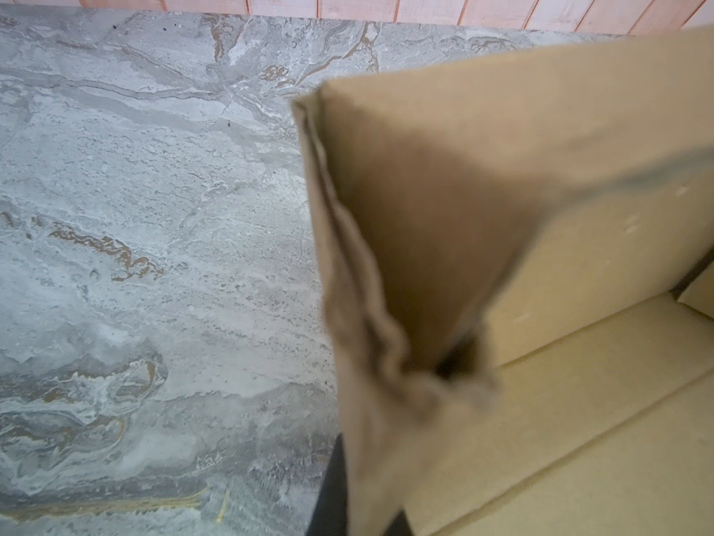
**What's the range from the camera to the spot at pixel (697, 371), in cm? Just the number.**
19.1

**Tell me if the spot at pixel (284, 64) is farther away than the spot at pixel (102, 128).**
yes

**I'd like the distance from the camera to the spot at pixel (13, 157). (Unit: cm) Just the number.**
19.8

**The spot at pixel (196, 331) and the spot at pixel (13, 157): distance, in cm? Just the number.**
17.0

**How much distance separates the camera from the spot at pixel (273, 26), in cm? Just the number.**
27.7

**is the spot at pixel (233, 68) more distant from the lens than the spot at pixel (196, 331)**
yes

